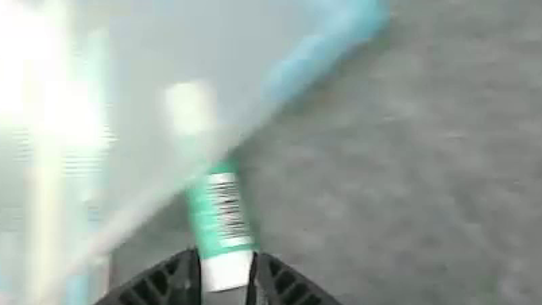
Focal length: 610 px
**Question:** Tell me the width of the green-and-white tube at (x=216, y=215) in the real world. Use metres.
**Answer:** 0.022 metres

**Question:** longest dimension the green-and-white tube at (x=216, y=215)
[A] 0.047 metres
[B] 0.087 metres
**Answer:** [A] 0.047 metres

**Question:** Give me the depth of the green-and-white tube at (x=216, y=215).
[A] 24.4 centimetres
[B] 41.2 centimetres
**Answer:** [A] 24.4 centimetres

